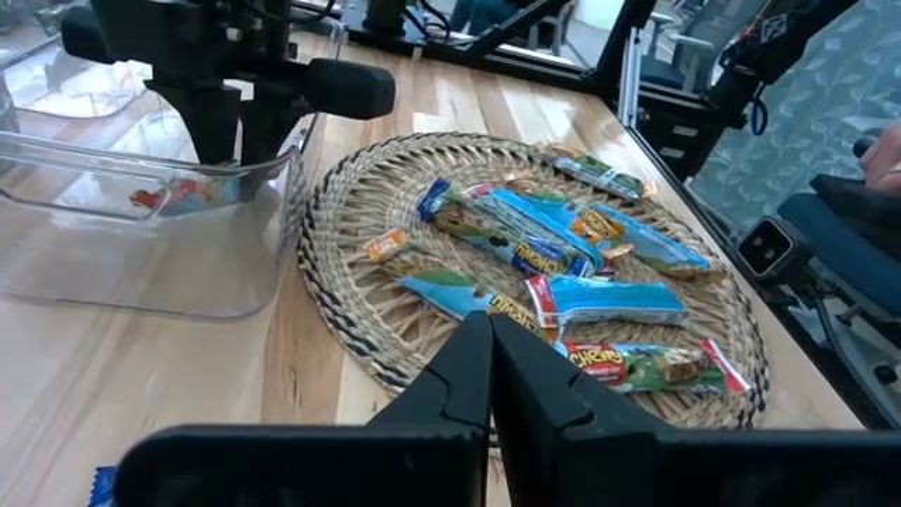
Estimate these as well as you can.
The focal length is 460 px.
end effector to the round wicker tray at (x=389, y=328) axial: 5 inches
L/R offset from the jaws to the round wicker tray: 2 inches left
